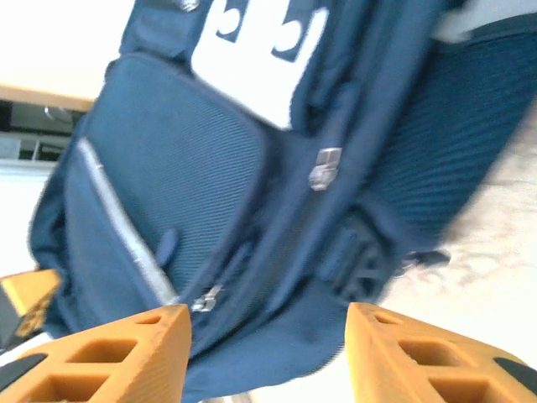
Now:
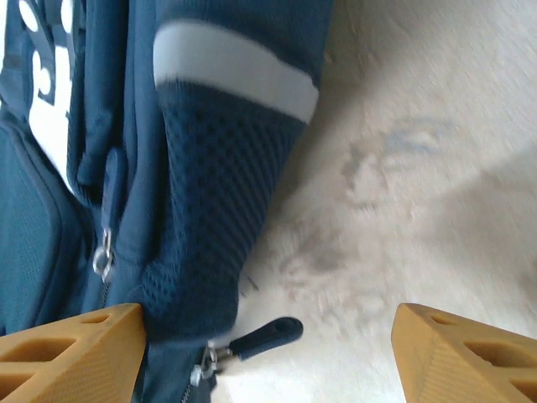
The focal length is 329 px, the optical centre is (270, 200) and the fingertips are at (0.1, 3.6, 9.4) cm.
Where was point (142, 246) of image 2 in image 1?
[369, 162]
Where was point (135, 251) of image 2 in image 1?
[362, 166]
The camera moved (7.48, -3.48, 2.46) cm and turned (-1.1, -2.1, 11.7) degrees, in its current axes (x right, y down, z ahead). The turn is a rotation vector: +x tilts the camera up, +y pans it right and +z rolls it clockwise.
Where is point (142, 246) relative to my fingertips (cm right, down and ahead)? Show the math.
Match in image 1: (369, 162)
Lens distortion: small
Without the rotation = (369, 162) rotated by (1.1, 2.1, -11.7) degrees = (372, 134)
Shift in x = 372 - 142 = 230 px
Pixels from centre = 372 - 270 = 102 px
Depth = (focal length · move right - pixels from centre · move ahead) / shift = (329 · 7.48 - 102 · 2.46) / 230 = (2460.92 - 250.92) / 230 = 2210 / 230 = 9.6 cm
Right of the camera = (x - centre x) · depth / focal length = (142 - 270) · 9.6 / 329 = -3.7 cm
Down from the camera = (y - centre y) · depth / focal length = (246 - 200) · 9.6 / 329 = 1.3 cm
From the fingertips = (right, down, depth) - fingertips = (-3.7, 1.3, 9.6) - (0.1, 3.6, 9.4) = (-3.8, -2.3, 0.2) cm
Is that point where the fingertips would close? no
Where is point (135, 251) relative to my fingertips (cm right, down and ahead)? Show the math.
Match in image 1: (362, 166)
Lens distortion: small
Without the rotation = (362, 166) rotated by (1.1, 2.1, -11.7) degrees = (366, 140)
Shift in x = 366 - 135 = 231 px
Pixels from centre = 366 - 270 = 96 px
Depth = (focal length · move right - pixels from centre · move ahead) / shift = (329 · 7.48 - 96 · 2.46) / 231 = (2460.92 - 236.16) / 231 = 2224.76 / 231 = 9.6 cm
Right of the camera = (x - centre x) · depth / focal length = (135 - 270) · 9.6 / 329 = -3.9 cm
Down from the camera = (y - centre y) · depth / focal length = (251 - 200) · 9.6 / 329 = 1.5 cm
From the fingertips = (right, down, depth) - fingertips = (-3.9, 1.5, 9.6) - (0.1, 3.6, 9.4) = (-4.0, -2.1, 0.2) cm
Is that point where the fingertips would close? maybe
